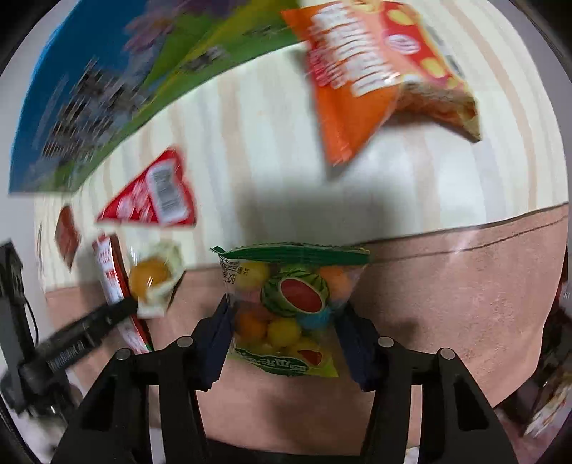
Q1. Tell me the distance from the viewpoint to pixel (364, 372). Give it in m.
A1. 0.067 m.

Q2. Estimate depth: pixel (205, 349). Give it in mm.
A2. 77 mm.

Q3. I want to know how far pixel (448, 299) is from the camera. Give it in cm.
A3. 12.6 cm.

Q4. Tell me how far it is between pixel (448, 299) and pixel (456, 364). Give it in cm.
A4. 8.8 cm.

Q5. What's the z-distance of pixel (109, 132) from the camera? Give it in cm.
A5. 12.9 cm.

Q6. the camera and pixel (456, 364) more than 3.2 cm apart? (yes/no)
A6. Yes.

